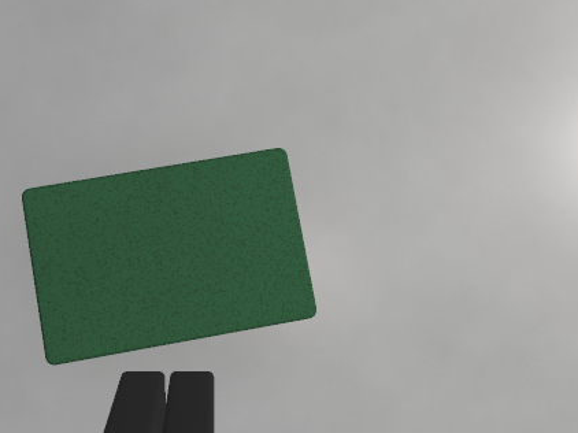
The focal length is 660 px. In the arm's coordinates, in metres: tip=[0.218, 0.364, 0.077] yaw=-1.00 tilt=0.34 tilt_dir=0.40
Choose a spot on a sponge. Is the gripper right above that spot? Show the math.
Sponge: at (167, 255)
Where the gripper would land: (173, 354)
Offset right in the picture ~ -0.001 m
Offset up in the picture ~ 0.039 m
Picture right, in the arm's axes = (cos(yaw), sin(yaw)) = (cos(-1.00), sin(-1.00)) = (0.540, -0.841)
Picture up, in the arm's axes = (-sin(yaw), cos(yaw)) = (0.841, 0.540)
Move = offset right * picture right + offset up * picture up = -0.001 * (0.540, -0.841) + 0.039 * (0.841, 0.540) = (0.032, 0.022) m
Goal = tip + move = (0.218, 0.364) + (0.032, 0.022) = (0.250, 0.386) m
Distance to move = sqrt(0.032**2 + 0.022**2) = 0.039 m
Lined up (within 0.02 m)? 0.039 >= 0.02, so no
